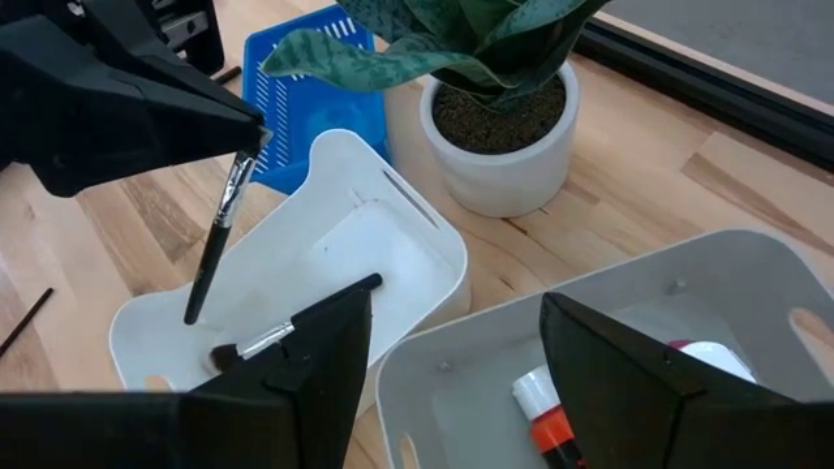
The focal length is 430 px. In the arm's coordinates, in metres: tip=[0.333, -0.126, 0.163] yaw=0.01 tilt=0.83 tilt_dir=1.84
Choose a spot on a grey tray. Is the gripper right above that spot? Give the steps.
Grey tray: at (730, 261)
Spot straight below the gripper: (508, 381)
Gap right in the image ≈ 0.114 m
Gap up in the image ≈ 0.047 m
Image right, in the arm's axes = (cos(yaw), sin(yaw)) = (cos(0.01), sin(0.01)) = (1.000, 0.010)
Image up, in the arm's axes = (-sin(yaw), cos(yaw)) = (-0.010, 1.000)
Move = gap right × image right + gap up × image up = 0.114 × (1.000, 0.010) + 0.047 × (-0.010, 1.000) = (0.114, 0.048) m
Target = tip + move = (0.333, -0.126) + (0.114, 0.048) = (0.447, -0.078) m
Distance to move = √(0.114² + 0.048²) = 0.124 m
Lined up (within 0.02 m)? 0.124 ≥ 0.02, so no
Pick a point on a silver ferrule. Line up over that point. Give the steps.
Silver ferrule: at (244, 166)
Spot straight below the gripper: (508, 381)
Gap right in the image ≈ -0.083 m
Gap up in the image ≈ 0.064 m
Image right, in the arm's axes = (cos(yaw), sin(yaw)) = (cos(0.01), sin(0.01)) = (1.000, 0.010)
Image up, in the arm's axes = (-sin(yaw), cos(yaw)) = (-0.010, 1.000)
Move = gap right × image right + gap up × image up = -0.083 × (1.000, 0.010) + 0.064 × (-0.010, 1.000) = (-0.084, 0.063) m
Target = tip + move = (0.333, -0.126) + (-0.084, 0.063) = (0.249, -0.063) m
Distance to move = √((-0.084)² + 0.063²) = 0.105 m
Lined up already (within 0.02 m)? 0.105 ≥ 0.02, so no
